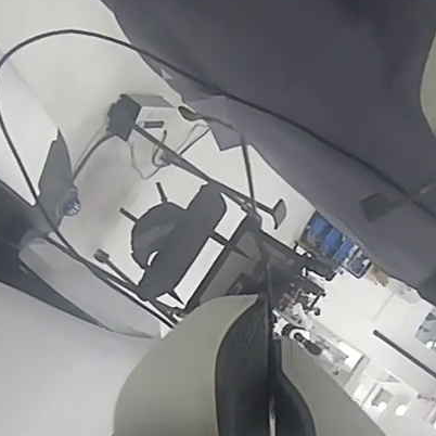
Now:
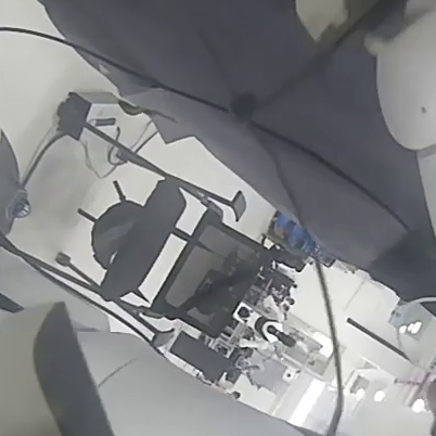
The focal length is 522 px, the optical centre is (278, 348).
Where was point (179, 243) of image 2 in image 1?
[216, 247]
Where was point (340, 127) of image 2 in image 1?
[403, 146]
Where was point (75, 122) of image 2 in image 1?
[124, 123]
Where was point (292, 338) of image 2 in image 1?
[318, 347]
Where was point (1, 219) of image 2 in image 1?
[54, 217]
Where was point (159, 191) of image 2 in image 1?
[202, 195]
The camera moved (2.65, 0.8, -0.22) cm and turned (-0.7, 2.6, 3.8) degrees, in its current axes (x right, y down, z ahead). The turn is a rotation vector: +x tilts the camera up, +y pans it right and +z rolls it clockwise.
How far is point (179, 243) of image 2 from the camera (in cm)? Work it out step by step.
Same point in image 1: (216, 247)
Lens distortion: small
Without the rotation = (216, 247) rotated by (0.7, -2.6, -3.8) degrees = (185, 245)
Shift in x = 185 - 179 = 6 px, too small to triangulate
Estimated depth ≈ 220.6 cm
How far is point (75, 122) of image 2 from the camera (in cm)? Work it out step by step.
Same point in image 1: (124, 123)
Lens distortion: too large to triangulate
Estimated depth ≈ 159.1 cm
